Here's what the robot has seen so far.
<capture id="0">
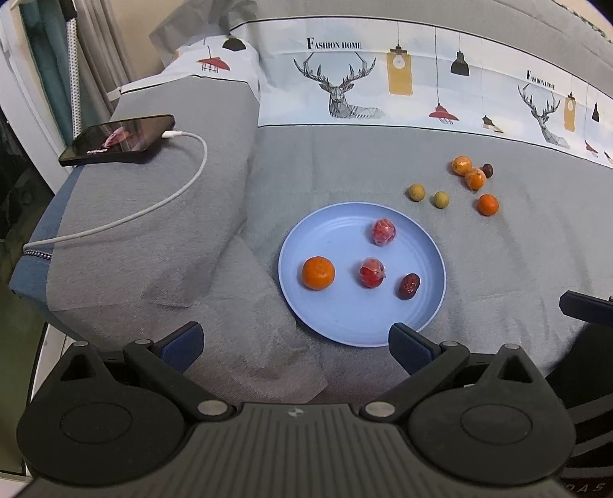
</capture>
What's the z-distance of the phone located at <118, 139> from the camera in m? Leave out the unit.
0.259
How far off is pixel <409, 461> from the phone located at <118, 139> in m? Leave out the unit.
0.360
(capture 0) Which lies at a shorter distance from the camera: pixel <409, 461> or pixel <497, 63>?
pixel <409, 461>
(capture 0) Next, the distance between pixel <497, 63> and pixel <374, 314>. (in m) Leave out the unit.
0.730
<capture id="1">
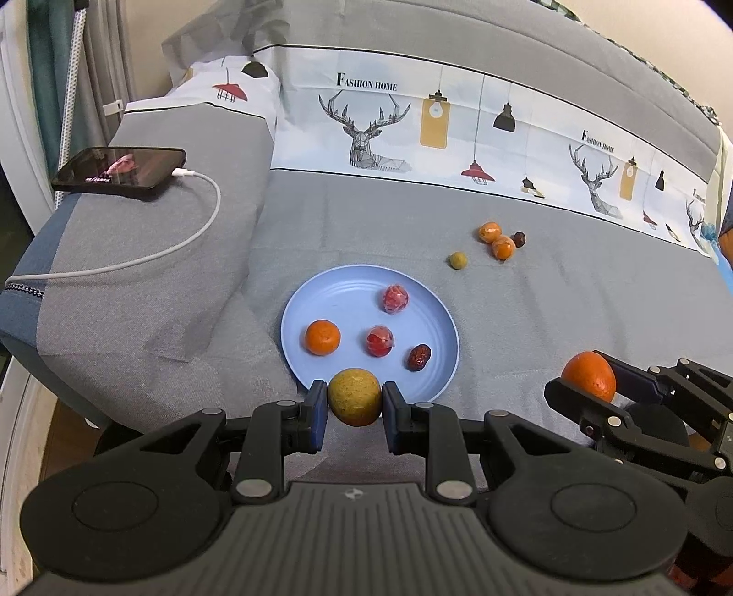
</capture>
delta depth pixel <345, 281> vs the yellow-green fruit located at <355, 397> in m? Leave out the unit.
0.290
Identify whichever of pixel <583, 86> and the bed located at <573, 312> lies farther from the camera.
pixel <583, 86>
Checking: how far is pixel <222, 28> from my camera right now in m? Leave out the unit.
0.521
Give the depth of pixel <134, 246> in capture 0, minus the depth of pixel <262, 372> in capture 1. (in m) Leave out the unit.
-0.104
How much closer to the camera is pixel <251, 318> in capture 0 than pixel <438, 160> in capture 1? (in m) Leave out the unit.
0.391
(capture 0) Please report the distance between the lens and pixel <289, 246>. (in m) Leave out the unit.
0.344
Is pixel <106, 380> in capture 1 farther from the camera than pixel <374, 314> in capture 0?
no
